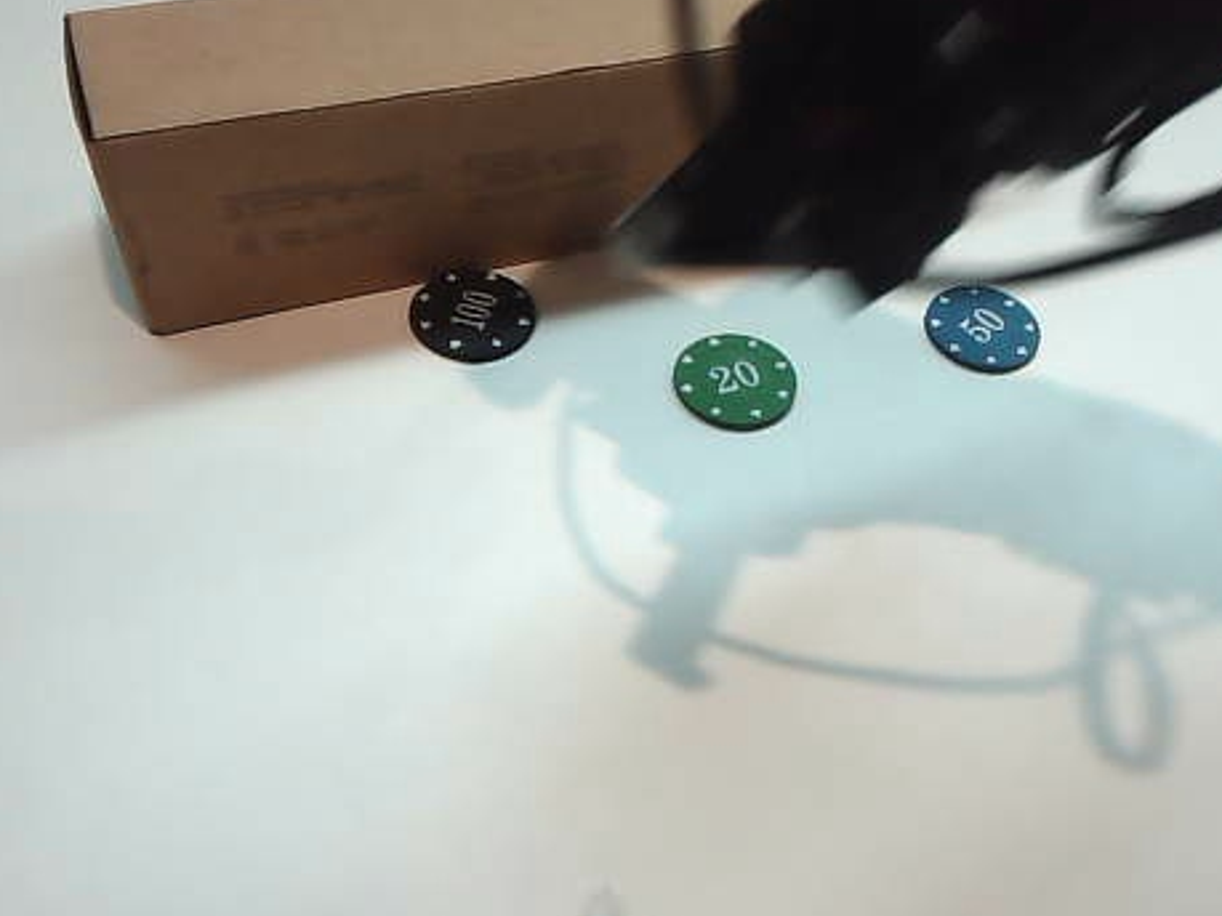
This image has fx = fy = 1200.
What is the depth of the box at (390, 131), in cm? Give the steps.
Physical span ≈ 16.3 cm
Edge pixels: (97, 176), (676, 88)
Span in pixels = √((676 - 97)² + (176 - 88)²) = 586 px
Depth = focal length · physical span / span in pixels = 1200 · 16.3 / 586 = 33.4 cm
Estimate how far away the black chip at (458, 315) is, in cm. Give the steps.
Physical span ≈ 3.8 cm
Edge pixels: (411, 315), (536, 315)
Span in pixels = 536 - 411 = 125 px
Depth = focal length · physical span / span in pixels = 1200 · 3.8 / 125 = 36.5 cm
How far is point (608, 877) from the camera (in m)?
0.27
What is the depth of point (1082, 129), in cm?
22.0
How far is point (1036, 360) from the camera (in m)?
0.39
